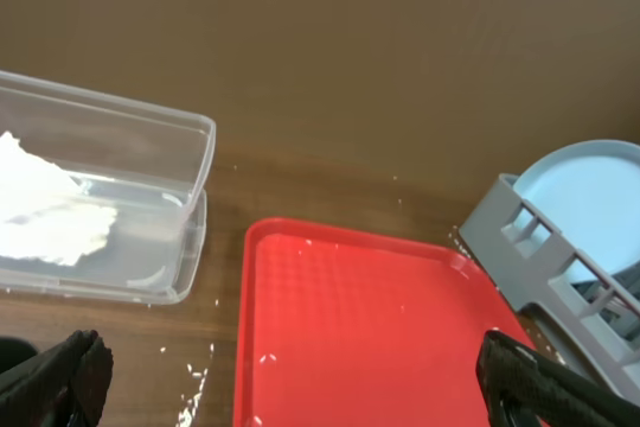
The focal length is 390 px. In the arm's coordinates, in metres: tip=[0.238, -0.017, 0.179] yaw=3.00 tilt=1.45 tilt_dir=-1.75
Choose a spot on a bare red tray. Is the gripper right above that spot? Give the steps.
Bare red tray: pixel (365, 320)
Where the gripper would land: below the picture
Error right in the picture ~ 0.124 m
Error up in the picture ~ 0.196 m
Picture right, in the arm's axes = (cos(yaw), sin(yaw)) = (cos(3.00), sin(3.00)) = (-0.990, 0.141)
Picture up, in the arm's axes = (-sin(yaw), cos(yaw)) = (-0.141, -0.990)
Move = error right * picture right + error up * picture up = 0.124 * (-0.990, 0.141) + 0.196 * (-0.141, -0.990) = (-0.150, -0.177) m
New position = tip + move = (0.238, -0.017) + (-0.150, -0.177) = (0.088, -0.194) m
Distance to move = sqrt((-0.150)**2 + (-0.177)**2) = 0.232 m
Lined up (within 0.02 m)? 0.232 >= 0.02, so no
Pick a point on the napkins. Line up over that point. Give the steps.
Napkins: pixel (27, 208)
Where the gripper would land: below the picture
Error right in the picture ~ -0.202 m
Error up in the picture ~ 0.225 m
Picture right, in the arm's axes = (cos(yaw), sin(yaw)) = (cos(3.00), sin(3.00)) = (-0.990, 0.141)
Picture up, in the arm's axes = (-sin(yaw), cos(yaw)) = (-0.141, -0.990)
Move = error right * picture right + error up * picture up = -0.202 * (-0.990, 0.141) + 0.225 * (-0.141, -0.990) = (0.168, -0.251) m
New position = tip + move = (0.238, -0.017) + (0.168, -0.251) = (0.406, -0.268) m
Distance to move = sqrt(0.168**2 + (-0.251)**2) = 0.302 m
Lined up to begin with (within 0.02 m)? 0.302 >= 0.02, so no
